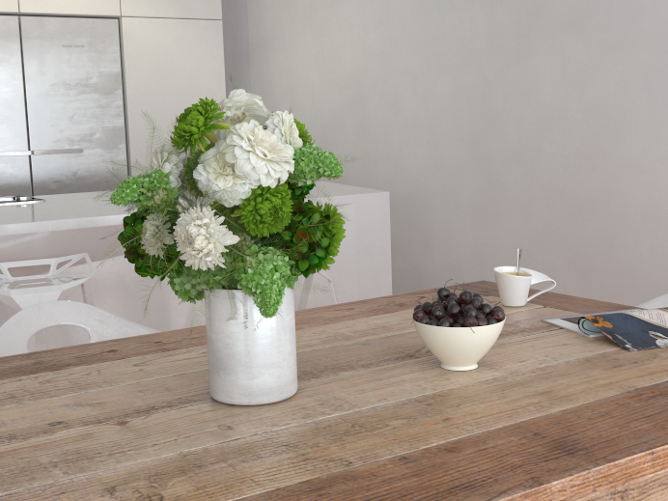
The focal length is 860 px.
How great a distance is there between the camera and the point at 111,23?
15.5 ft

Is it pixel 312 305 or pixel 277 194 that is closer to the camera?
pixel 277 194

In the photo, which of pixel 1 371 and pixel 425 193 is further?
pixel 425 193

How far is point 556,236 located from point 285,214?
247cm

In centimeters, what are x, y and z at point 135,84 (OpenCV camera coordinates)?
(-114, -95, 483)

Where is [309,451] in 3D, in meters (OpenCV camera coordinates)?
(-0.03, 0.24, 1.03)

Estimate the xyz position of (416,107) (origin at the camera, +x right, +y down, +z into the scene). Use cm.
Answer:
(39, -68, 407)

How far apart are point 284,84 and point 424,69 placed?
1289 mm

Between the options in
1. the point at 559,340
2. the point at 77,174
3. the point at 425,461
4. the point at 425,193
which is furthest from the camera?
the point at 77,174

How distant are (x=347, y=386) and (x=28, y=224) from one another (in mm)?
1764

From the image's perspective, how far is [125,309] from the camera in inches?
118

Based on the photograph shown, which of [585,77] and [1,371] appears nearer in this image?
[1,371]

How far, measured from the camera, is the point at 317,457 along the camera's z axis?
3.32ft

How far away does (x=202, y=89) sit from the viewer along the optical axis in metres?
5.06

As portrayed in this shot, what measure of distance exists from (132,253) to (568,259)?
2515 millimetres

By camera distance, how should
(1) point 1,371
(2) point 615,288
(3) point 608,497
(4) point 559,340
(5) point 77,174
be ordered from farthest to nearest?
(5) point 77,174 > (2) point 615,288 > (4) point 559,340 > (1) point 1,371 > (3) point 608,497

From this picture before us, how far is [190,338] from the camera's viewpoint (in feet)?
5.36

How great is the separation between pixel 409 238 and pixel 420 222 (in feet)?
0.39

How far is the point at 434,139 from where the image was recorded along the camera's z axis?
398 cm

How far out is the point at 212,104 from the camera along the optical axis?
1.12 metres

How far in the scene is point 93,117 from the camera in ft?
15.5

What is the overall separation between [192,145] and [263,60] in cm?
427

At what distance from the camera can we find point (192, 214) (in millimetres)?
1076
